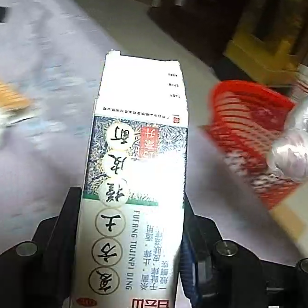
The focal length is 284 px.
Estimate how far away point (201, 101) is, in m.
1.933
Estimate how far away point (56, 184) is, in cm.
25.8
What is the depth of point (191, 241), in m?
0.083
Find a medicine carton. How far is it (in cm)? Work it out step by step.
Pixel: (136, 165)
Opposite edges: (79, 206), (184, 218)
Size in pixels = √((184 - 79)² + (218 - 206)²) = 106 px
Actual size ≈ 3.5 cm
Distance from the camera = focal length × actual size / size in pixels = 284 × 3.5 / 106 = 9.4 cm
